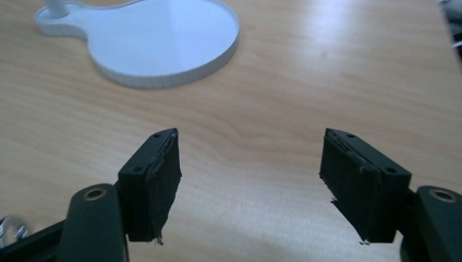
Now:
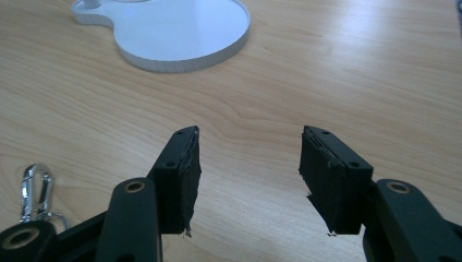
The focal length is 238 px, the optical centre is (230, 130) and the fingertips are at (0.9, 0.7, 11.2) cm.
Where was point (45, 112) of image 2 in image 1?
[13, 145]
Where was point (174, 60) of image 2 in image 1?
[162, 74]
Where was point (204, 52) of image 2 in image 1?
[193, 64]
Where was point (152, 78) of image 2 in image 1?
[137, 96]
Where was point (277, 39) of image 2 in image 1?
[269, 45]
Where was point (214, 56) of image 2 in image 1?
[205, 67]
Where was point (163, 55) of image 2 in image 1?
[147, 69]
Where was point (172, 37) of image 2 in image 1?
[155, 48]
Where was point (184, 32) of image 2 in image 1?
[168, 41]
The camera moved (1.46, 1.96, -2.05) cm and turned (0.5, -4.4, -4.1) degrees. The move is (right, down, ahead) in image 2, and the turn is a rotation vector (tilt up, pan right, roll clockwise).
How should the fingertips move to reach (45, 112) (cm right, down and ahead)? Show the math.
In image 1: (13, 145)
Lens distortion: small
Corrected for the turn = (13, 145) rotated by (-0.5, 4.4, 4.1) degrees = (44, 132)
Disparity in y = 132 - 112 = 20 px
Pixels from centre = 132 - 130 = 2 px
Depth = (focal length * move down - pixels from centre * move ahead) / disparity = (238 * 1.96 - 2 * (-2.05)) / 20 = (466.48 - (-4.1)) / 20 = 470.58 / 20 = 23.5 cm
Right of the camera ~ -18.5 cm
Down from the camera ~ -1.8 cm
From the fingertips = (right, down, depth) - fingertips = (-18.5, -1.8, 23.5) - (0.9, 0.7, 11.2) = (-19.4, -2.5, 12.3) cm
If I closed now, would that point be between the fingertips? no
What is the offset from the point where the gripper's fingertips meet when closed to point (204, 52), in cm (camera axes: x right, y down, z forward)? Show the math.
In image 1: (193, 64)
Lens distortion: small
Corrected for the turn = (193, 64) rotated by (-0.5, 4.4, 4.1) degrees = (216, 65)
Disparity in y = 65 - 52 = 13 px
Pixels from centre = 65 - 130 = -65 px
Depth = (focal length * move down - pixels from centre * move ahead) / disparity = (238 * 1.96 - (-65) * (-2.05)) / 13 = (466.48 - 133.25) / 13 = 333.23 / 13 = 25.6 cm
Right of the camera = (x - centre x) * depth / focal length = (204 - 230) * 25.6 / 238 = -2.8 cm
Down from the camera = (y - centre y) * depth / focal length = (52 - 130) * 25.6 / 238 = -8.4 cm
From the fingertips = (right, down, depth) - fingertips = (-2.8, -8.4, 25.6) - (0.9, 0.7, 11.2) = (-3.7, -9.1, 14.4) cm
If I closed now, would that point be between the fingertips? no
